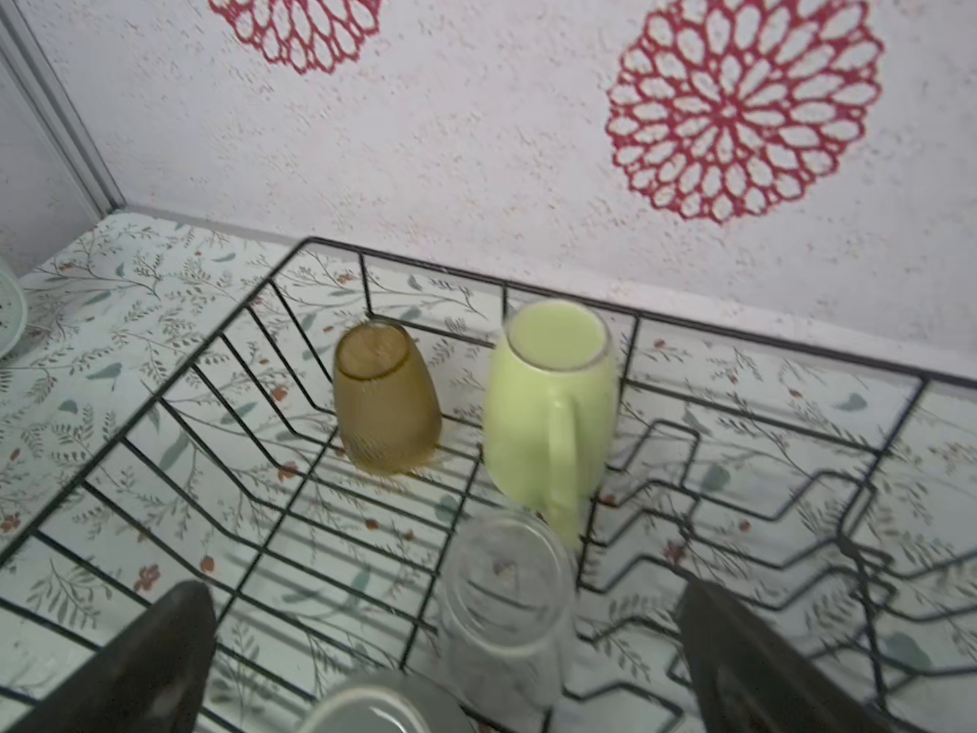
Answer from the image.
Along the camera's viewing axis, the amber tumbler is 30.0 cm out.
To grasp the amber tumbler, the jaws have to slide left.
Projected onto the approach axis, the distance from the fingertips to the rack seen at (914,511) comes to 17.6 cm.
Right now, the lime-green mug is 16.6 cm from the gripper tips.
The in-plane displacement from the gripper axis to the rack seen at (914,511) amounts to 30.1 cm right and 15.0 cm down.
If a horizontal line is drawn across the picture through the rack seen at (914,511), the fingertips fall below it.
